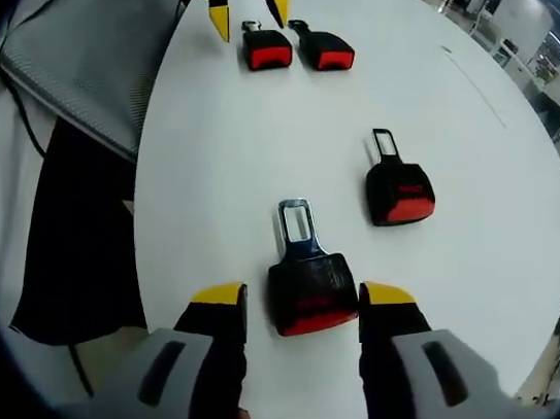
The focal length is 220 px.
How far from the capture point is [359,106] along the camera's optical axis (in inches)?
8.49

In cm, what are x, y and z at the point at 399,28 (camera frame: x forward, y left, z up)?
(33.8, -29.2, 44.7)

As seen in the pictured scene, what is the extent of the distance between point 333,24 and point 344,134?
30.9 cm

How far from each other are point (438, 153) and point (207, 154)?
9.98 inches

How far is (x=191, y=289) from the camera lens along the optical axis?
138mm

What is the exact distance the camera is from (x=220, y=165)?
17.4 cm

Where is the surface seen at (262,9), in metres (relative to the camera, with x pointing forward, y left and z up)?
(0.309, 0.045, 0.410)

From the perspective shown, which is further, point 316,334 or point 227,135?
point 227,135

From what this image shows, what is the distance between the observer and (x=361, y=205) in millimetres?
171

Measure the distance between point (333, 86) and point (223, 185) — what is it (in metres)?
0.175

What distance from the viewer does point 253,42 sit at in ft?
0.638

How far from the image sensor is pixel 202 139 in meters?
0.182

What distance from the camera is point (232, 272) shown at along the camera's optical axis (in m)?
0.146

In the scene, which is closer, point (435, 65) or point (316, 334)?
point (316, 334)

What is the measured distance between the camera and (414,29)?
1.148 ft

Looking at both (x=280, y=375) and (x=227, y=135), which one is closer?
(x=280, y=375)

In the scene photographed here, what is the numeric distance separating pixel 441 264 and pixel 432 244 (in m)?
0.022

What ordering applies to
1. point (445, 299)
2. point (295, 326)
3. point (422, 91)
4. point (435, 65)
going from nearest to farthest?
point (295, 326) → point (445, 299) → point (422, 91) → point (435, 65)

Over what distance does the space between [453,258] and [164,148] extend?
0.294m

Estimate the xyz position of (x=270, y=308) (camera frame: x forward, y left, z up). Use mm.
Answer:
(139, 7, -68)

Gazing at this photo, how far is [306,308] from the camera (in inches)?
4.52

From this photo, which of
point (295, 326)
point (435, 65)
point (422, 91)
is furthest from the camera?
point (435, 65)
